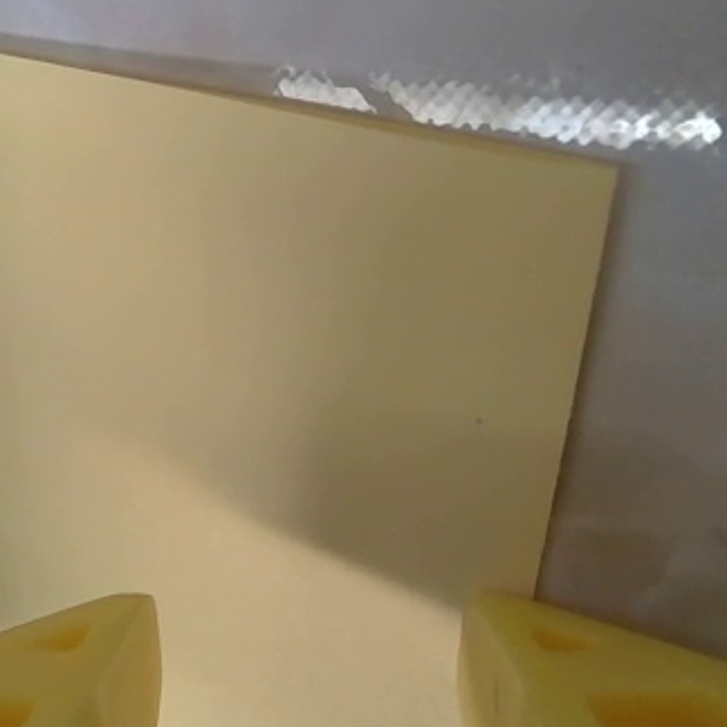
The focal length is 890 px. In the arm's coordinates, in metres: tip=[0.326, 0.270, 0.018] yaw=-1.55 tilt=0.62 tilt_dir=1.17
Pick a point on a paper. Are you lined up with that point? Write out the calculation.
Paper: at (259, 344)
Where the gripper would land, going straight down: (358, 596)
Error right in the image ≈ -0.012 m
Error up in the image ≈ 0.028 m
Image right, in the arm's axes = (cos(yaw), sin(yaw)) = (cos(-1.55), sin(-1.55)) = (0.021, -1.000)
Image up, in the arm's axes = (-sin(yaw), cos(yaw)) = (1.000, 0.021)
Move = error right × image right + error up × image up = -0.012 × (0.021, -1.000) + 0.028 × (1.000, 0.021) = (0.028, 0.013) m
Target = tip + move = (0.326, 0.270) + (0.028, 0.013) = (0.354, 0.283) m
Distance to move = √(0.028² + 0.013²) = 0.031 m
Lined up (within 0.02 m)? 0.031 ≥ 0.02, so no
